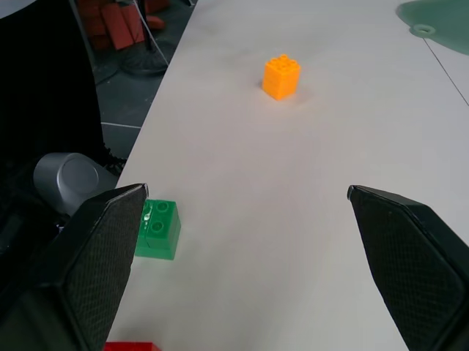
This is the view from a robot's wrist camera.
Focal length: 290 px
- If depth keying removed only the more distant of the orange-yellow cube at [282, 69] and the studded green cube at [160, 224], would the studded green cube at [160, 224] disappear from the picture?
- No.
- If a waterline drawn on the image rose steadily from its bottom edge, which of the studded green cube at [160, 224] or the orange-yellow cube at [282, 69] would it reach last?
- The orange-yellow cube.
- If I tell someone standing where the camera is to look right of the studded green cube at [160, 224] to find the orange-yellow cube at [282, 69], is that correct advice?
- Yes.
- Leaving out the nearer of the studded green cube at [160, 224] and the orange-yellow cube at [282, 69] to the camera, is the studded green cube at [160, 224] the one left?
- No.
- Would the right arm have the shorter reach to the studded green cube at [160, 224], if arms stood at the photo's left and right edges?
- No.
